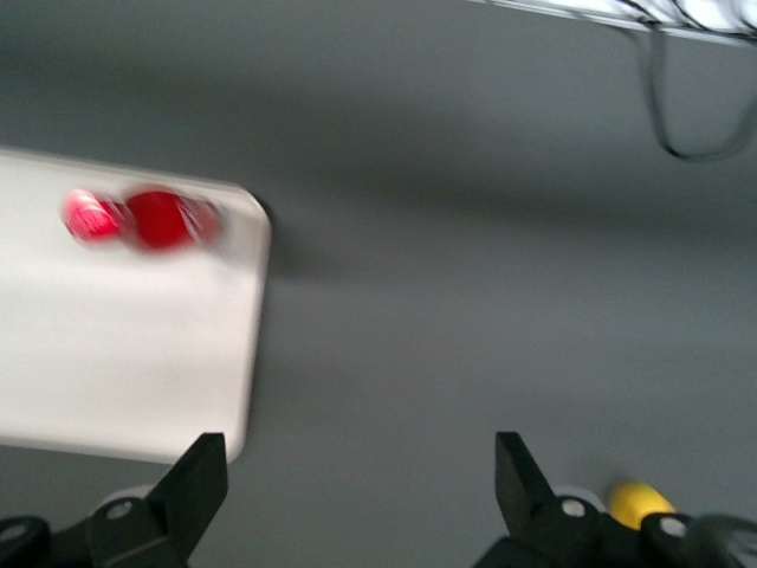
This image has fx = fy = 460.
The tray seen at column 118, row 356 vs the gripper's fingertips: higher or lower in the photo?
higher
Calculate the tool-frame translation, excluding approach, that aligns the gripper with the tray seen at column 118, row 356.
left: 0.245 m; down: 0.051 m
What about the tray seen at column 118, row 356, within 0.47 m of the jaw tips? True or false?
true
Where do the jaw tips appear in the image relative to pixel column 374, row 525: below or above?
above
